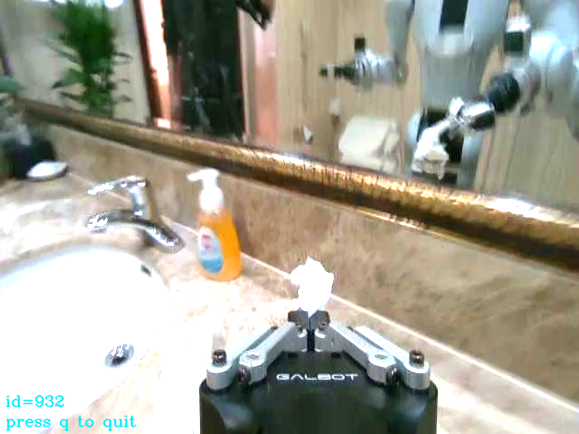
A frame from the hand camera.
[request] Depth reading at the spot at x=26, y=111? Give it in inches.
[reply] The camera is separated from the spot at x=26, y=111 by 42.6 inches.
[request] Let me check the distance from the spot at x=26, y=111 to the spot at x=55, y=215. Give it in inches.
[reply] The estimated distance from the spot at x=55, y=215 to the spot at x=26, y=111 is 20.9 inches.
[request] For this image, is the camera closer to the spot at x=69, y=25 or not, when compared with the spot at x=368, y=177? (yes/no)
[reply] no
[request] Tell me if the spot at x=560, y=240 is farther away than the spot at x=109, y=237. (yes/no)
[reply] no
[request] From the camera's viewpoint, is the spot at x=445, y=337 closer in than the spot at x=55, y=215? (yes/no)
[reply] yes
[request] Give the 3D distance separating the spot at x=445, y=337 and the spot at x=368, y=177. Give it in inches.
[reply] From the spot at x=445, y=337 to the spot at x=368, y=177 it is 8.1 inches.
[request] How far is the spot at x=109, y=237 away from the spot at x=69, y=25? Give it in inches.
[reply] Measured in 3D, the distance from the spot at x=109, y=237 to the spot at x=69, y=25 is 30.7 inches.
